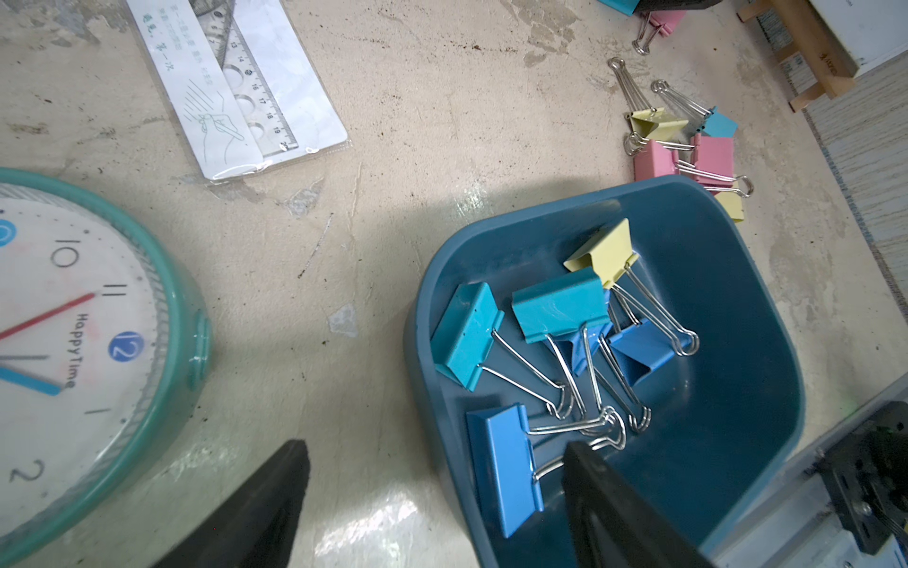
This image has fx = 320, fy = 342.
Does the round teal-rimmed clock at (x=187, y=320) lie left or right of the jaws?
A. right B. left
B.

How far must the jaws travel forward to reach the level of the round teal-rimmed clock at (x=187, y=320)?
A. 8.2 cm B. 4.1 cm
B.

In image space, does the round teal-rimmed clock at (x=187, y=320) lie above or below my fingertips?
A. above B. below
A.

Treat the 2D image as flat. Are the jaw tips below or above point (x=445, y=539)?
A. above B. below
A.

